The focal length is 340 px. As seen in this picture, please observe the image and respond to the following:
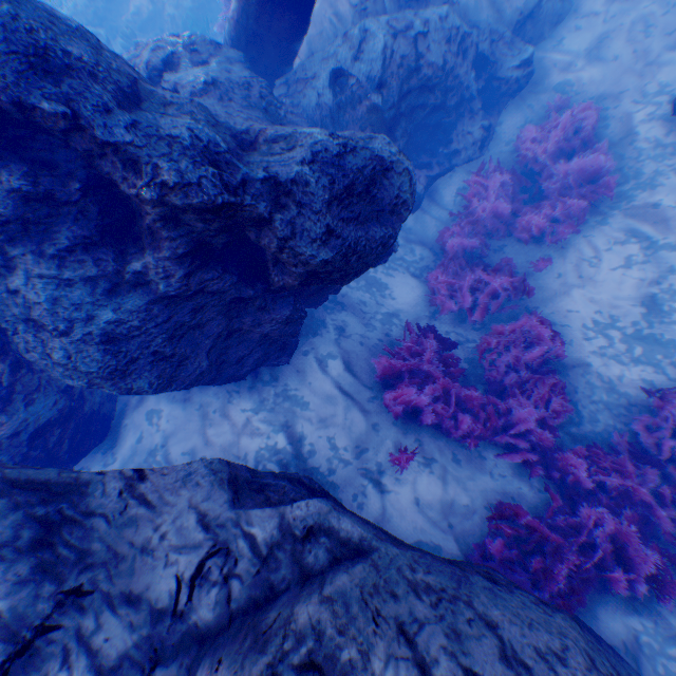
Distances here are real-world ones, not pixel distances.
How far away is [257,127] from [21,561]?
4.92m

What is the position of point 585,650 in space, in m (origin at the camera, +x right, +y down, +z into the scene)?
(2.12, 2.67, 2.89)

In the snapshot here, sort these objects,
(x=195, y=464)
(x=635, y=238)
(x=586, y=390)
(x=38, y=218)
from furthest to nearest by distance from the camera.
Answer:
(x=635, y=238) > (x=586, y=390) > (x=38, y=218) > (x=195, y=464)

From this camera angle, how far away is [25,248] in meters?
3.92

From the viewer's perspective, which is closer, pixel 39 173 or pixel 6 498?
pixel 6 498

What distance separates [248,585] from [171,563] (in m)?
0.67

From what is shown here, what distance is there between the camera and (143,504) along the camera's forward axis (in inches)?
116

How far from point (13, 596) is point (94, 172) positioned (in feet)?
13.0

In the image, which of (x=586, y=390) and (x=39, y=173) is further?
(x=586, y=390)

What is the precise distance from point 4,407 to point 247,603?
4.56 metres

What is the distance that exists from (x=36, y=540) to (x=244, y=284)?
11.1 ft

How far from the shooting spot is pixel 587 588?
4.16 metres

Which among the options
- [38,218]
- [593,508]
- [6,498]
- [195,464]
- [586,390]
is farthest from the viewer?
[586,390]

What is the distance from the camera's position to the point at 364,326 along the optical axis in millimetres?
7035

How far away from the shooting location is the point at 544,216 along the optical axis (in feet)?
24.0

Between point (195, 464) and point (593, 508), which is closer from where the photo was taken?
point (195, 464)

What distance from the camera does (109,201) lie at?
4.03m

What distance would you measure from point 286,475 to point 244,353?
2122 mm

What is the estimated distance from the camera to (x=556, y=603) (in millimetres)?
3971

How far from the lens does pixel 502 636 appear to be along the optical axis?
265 centimetres

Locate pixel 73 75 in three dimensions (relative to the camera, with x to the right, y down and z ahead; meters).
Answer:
(-2.59, -2.57, 3.31)

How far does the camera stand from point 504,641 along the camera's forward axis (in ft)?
8.57

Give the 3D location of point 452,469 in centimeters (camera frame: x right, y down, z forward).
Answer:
(174, 200, 513)
